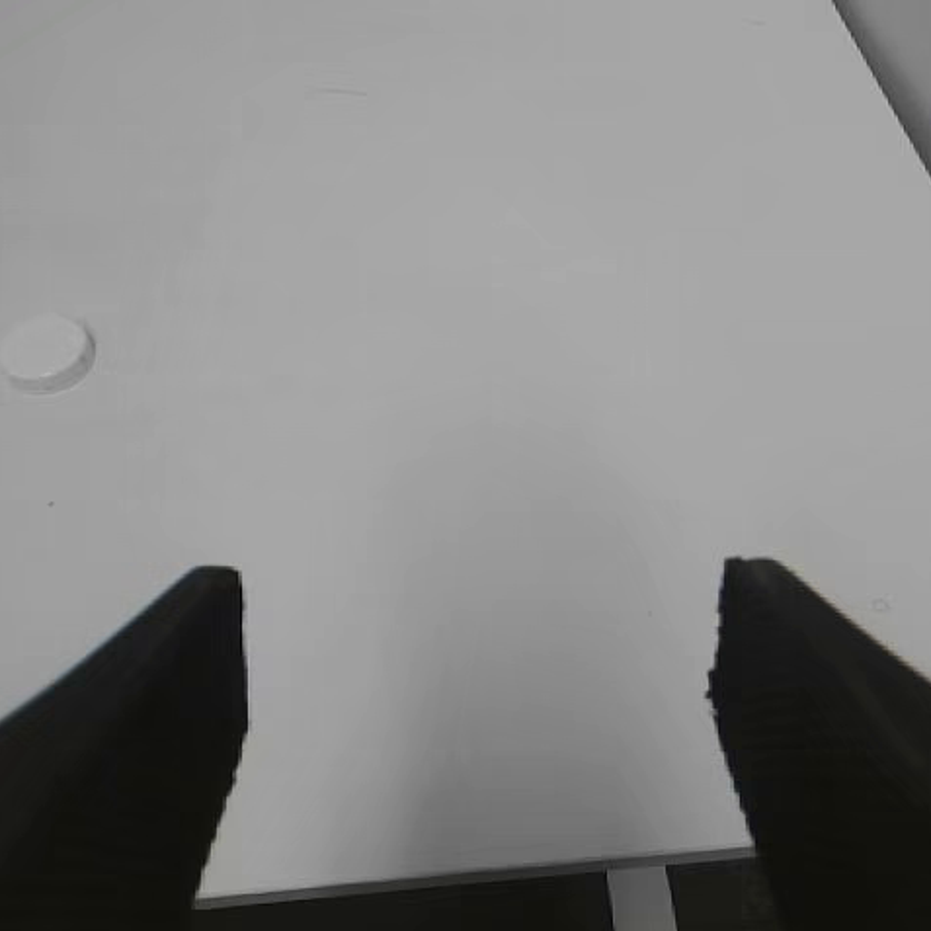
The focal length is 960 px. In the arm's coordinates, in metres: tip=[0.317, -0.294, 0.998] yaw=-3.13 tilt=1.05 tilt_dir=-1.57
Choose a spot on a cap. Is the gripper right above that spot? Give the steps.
Cap: at (45, 352)
Spot straight below the gripper: below the image
Error right in the image ~ -0.193 m
Error up in the image ~ 0.246 m
Image right, in the arm's axes = (cos(yaw), sin(yaw)) = (cos(-3.13), sin(-3.13)) = (-1.000, -0.012)
Image up, in the arm's axes = (-sin(yaw), cos(yaw)) = (0.012, -1.000)
Move = error right * image right + error up * image up = -0.193 * (-1.000, -0.012) + 0.246 * (0.012, -1.000) = (0.196, -0.244) m
Target = tip + move = (0.317, -0.294) + (0.196, -0.244) = (0.513, -0.538) m
Distance to move = sqrt(0.196**2 + (-0.244)**2) = 0.313 m
Lined up (within 0.02 m)? 0.313 >= 0.02, so no
